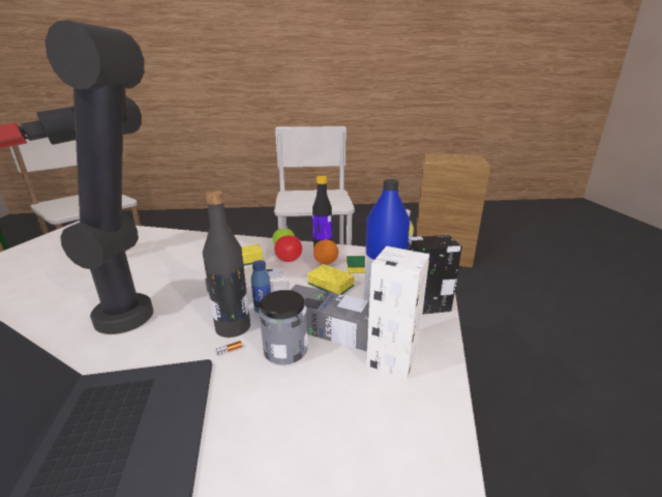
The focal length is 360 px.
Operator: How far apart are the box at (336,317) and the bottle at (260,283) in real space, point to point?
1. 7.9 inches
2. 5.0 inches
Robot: 1.
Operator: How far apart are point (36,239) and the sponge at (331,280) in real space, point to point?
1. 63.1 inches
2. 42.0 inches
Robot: 2.
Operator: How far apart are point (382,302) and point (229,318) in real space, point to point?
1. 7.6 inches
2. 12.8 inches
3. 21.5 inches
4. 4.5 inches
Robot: 2.
